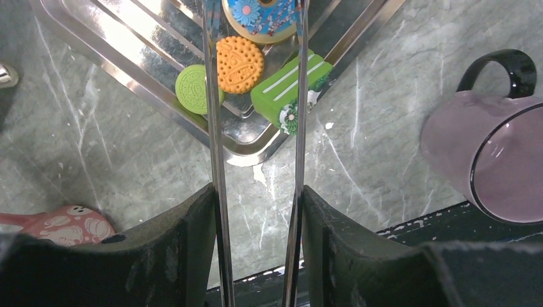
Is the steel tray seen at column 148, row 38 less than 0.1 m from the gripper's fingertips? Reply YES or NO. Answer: NO
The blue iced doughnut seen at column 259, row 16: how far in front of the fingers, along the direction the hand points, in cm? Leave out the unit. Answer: 13.3
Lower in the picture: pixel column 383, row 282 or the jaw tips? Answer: pixel column 383, row 282
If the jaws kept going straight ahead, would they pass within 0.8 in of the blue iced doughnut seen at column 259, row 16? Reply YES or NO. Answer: NO
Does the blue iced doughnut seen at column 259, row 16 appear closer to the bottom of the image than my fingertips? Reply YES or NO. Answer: NO
